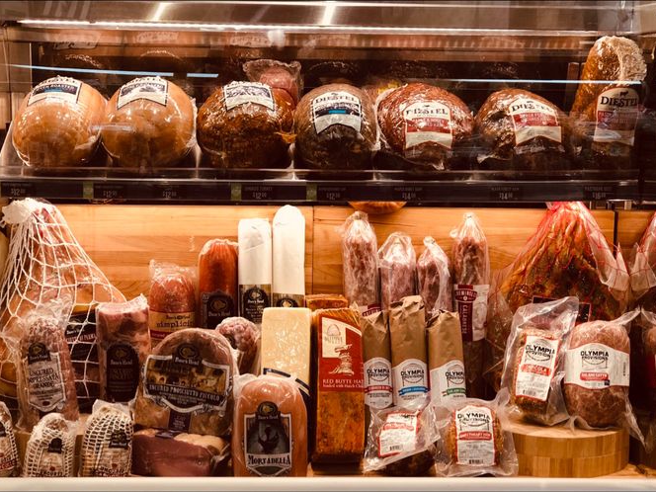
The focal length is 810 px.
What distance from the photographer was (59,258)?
2.47 metres

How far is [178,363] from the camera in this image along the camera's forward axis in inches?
83.6

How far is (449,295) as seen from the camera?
2506mm

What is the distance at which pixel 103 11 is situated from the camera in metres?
2.08

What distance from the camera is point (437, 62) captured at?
2.31 m

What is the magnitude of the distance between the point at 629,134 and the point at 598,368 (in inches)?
24.8

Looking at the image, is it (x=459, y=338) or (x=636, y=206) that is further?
(x=636, y=206)

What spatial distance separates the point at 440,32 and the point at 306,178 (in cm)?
59

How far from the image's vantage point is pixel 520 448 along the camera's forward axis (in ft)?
7.16

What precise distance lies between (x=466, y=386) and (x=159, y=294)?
977mm

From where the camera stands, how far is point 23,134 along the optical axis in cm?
205

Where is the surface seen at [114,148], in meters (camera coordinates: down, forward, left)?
(-0.25, 2.05, 0.54)

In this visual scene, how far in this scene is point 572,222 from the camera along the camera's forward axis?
254 cm

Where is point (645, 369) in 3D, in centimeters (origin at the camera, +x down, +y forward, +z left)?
(36, 237, -93)

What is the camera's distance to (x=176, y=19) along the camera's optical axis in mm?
2196

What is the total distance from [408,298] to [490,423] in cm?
43

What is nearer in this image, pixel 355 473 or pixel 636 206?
pixel 355 473

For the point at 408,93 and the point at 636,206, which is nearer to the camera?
the point at 408,93

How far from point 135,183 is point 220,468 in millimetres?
761

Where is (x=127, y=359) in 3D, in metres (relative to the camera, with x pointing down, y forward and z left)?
(0.31, 2.24, 0.55)

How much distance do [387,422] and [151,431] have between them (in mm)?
618
